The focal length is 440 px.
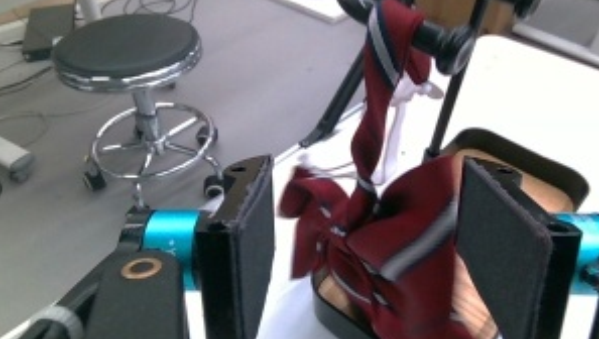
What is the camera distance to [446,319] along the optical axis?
0.479 feet

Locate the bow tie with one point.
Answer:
(382,233)

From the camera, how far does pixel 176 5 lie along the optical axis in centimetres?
217.2

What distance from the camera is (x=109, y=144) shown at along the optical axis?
1.268m

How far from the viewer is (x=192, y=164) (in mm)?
1183

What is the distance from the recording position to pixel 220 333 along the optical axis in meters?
0.080

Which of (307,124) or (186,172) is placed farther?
(307,124)

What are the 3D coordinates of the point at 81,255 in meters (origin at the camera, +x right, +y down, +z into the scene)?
(-0.527, 0.209, 1.091)

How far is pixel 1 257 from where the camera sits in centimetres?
109.4

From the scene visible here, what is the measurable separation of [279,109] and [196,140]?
1.113ft

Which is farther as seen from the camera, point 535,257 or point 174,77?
point 174,77

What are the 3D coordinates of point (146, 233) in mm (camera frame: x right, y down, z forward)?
(-28, 12, 81)

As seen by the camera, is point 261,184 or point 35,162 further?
point 35,162

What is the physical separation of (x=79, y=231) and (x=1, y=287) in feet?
0.657

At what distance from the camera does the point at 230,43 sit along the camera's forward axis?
188.2 cm

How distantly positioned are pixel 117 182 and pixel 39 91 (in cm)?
63.7

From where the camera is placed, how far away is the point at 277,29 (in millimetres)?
1970

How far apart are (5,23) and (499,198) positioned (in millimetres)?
2442
